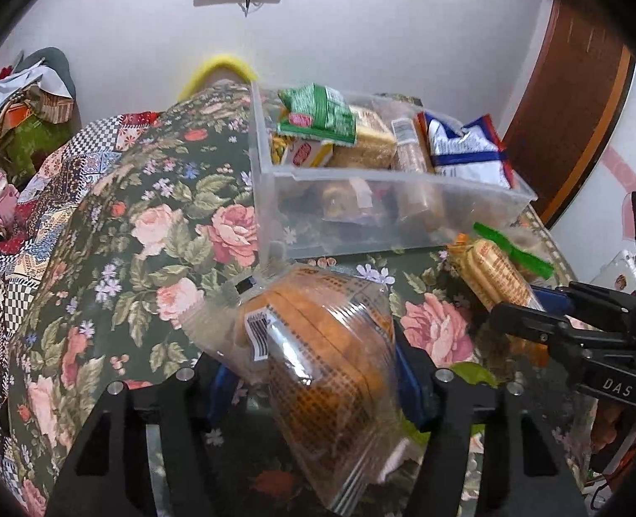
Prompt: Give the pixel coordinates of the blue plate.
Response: This image doesn't seem to have a blue plate in it.

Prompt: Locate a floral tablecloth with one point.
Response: 157,223

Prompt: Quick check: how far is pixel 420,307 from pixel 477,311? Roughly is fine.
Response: 0.05 m.

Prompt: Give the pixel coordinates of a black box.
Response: I don't see the black box anywhere in the frame.

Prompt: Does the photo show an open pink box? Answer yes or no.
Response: No.

